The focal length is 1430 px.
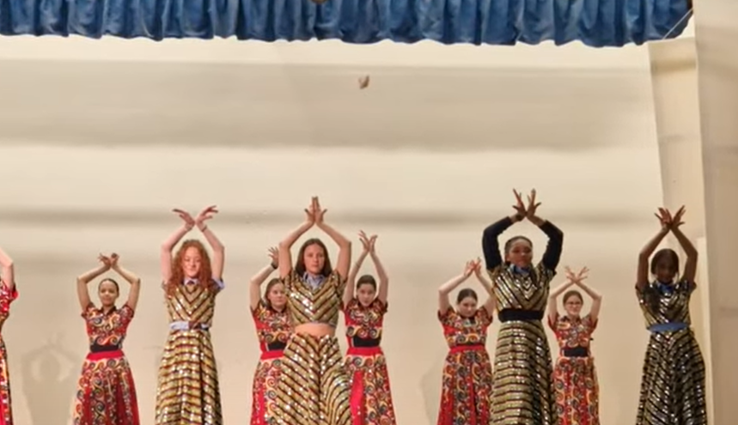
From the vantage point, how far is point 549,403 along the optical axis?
7176 millimetres

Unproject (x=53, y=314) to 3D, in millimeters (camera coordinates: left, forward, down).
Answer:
(2188, 9770, 707)

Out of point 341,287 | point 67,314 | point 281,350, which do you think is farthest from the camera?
point 67,314

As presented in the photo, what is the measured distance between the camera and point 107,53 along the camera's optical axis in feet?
32.9

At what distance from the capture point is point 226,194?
10.1 meters

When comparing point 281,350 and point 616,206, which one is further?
point 616,206

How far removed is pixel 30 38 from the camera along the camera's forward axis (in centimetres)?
996

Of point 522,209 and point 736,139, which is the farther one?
point 736,139

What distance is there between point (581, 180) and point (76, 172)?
360cm

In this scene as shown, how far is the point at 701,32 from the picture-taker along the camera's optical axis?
940cm

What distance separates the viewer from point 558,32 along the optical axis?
32.5 feet

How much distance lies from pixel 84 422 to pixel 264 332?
46.0 inches

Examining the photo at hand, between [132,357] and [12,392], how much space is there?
89 centimetres

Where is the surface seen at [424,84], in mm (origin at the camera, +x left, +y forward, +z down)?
(-395, 10320, -914)

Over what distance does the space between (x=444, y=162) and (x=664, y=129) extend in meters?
1.53

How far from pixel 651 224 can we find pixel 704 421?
3236 mm

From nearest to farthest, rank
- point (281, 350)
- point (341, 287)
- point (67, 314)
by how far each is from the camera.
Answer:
point (341, 287), point (281, 350), point (67, 314)

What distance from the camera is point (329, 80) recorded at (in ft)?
33.5

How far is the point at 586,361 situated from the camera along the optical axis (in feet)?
30.5

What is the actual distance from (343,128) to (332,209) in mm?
583

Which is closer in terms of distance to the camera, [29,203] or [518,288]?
[518,288]

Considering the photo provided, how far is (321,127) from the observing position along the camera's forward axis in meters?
10.2

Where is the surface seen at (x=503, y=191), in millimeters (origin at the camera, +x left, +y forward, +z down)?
(-960, 10307, -145)
